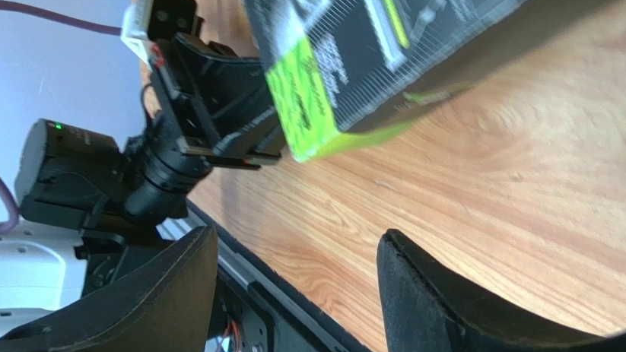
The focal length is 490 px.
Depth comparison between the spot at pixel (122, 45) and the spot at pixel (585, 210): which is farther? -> the spot at pixel (122, 45)
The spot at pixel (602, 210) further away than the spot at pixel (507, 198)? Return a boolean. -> false
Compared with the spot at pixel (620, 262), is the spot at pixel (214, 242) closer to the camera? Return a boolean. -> true
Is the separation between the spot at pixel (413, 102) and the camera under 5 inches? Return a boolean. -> false
